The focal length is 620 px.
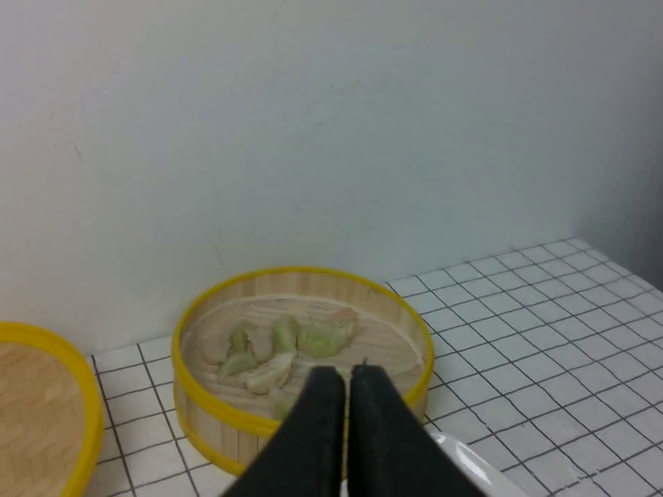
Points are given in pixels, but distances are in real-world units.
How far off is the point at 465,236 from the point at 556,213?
17.2 centimetres

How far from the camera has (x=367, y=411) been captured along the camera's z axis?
0.311 ft

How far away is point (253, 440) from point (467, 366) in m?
0.29

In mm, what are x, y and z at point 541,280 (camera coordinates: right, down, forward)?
(295, 45, 878)

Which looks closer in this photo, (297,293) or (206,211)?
(206,211)

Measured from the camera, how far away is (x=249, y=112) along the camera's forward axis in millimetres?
608

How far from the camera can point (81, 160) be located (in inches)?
21.81

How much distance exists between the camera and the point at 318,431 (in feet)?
0.29

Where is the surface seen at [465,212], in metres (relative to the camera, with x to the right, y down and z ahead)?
(0.181, -0.049, 0.845)

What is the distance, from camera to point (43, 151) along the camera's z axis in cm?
53.3

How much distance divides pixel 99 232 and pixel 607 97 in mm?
680

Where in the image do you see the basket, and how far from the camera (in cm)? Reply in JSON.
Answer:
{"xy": [195, 406], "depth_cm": 55.1}

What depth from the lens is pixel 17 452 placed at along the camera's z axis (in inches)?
20.29

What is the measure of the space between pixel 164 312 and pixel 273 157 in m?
0.21

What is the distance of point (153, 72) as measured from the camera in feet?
1.77

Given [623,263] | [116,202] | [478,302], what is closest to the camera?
[116,202]

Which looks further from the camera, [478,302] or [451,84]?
[478,302]

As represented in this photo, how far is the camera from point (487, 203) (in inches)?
33.78
